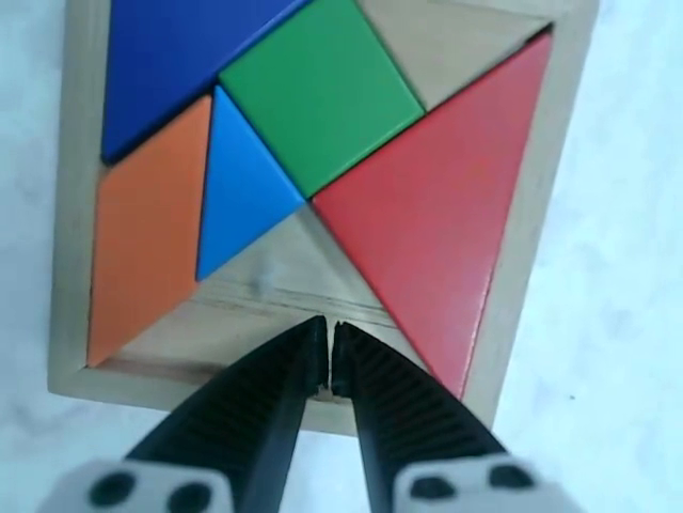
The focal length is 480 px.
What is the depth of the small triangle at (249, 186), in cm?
12.8
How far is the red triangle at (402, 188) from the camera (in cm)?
13.3
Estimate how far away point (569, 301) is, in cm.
14.3
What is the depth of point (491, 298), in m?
0.14
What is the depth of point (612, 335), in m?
0.15
